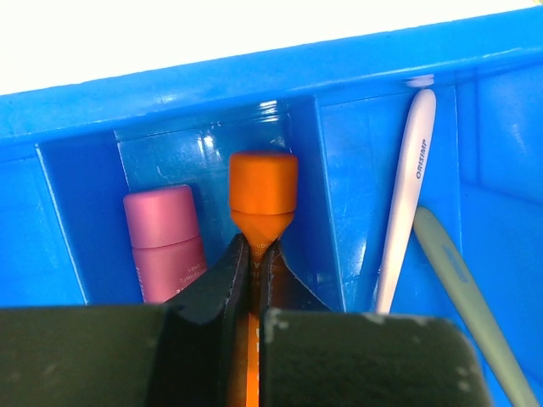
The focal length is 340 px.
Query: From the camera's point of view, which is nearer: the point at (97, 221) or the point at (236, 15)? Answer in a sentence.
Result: The point at (97, 221) is closer to the camera.
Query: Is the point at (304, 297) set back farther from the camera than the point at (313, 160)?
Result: no
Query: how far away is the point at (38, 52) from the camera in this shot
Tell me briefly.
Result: Looks like 15.1 cm.
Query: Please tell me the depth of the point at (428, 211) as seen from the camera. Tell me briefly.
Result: Looks like 17.4 cm.
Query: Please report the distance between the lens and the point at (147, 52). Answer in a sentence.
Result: It's roughly 15.4 cm from the lens.
